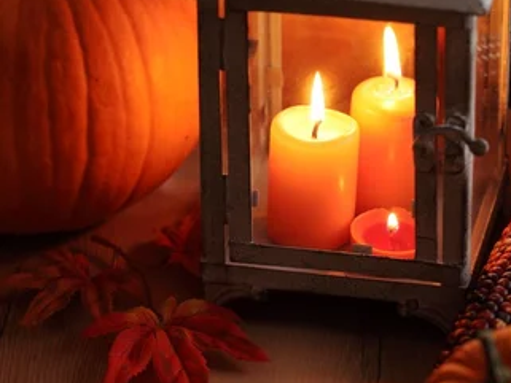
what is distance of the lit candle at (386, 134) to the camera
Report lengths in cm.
108.5 cm.

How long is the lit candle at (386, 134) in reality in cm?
8.7 cm.

